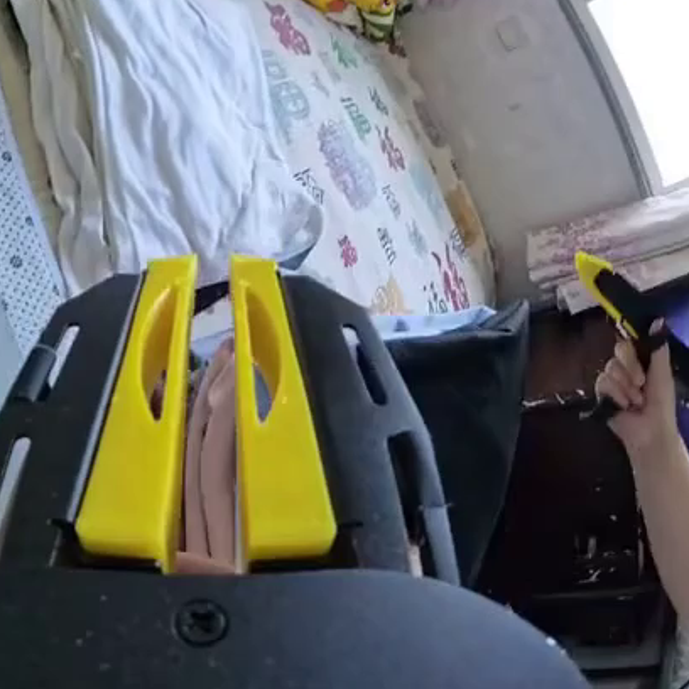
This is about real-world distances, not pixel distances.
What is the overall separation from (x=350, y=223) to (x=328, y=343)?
0.560m

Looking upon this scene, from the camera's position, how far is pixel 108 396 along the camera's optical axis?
0.077 metres

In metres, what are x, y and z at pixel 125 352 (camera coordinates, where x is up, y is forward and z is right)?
(-0.003, 0.086, -0.042)

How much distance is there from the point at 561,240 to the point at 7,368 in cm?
114.4

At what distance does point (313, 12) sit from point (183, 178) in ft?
2.136

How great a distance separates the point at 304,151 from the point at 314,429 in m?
0.555

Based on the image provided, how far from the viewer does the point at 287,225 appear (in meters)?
0.438

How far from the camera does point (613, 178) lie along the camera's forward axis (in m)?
1.083

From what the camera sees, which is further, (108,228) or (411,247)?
(411,247)

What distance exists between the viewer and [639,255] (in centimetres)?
99.8

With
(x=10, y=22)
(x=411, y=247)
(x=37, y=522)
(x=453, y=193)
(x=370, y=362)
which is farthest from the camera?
(x=453, y=193)

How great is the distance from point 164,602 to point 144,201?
32.0 centimetres

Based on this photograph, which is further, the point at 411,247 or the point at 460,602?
the point at 411,247

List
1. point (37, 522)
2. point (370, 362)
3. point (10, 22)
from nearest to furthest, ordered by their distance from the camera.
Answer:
1. point (37, 522)
2. point (370, 362)
3. point (10, 22)

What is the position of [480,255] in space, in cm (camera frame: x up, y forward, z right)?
(20.1, 113.7, 33.5)

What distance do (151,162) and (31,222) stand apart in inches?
4.08

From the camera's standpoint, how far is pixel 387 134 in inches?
33.80

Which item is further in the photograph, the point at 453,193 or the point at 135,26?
the point at 453,193

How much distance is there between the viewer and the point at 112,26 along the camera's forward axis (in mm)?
279

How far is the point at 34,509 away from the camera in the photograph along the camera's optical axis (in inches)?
2.33

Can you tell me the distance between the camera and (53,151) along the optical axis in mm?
275

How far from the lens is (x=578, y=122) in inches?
41.71

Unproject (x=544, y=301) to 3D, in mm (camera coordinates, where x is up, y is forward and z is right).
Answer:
(88, 1143, 496)
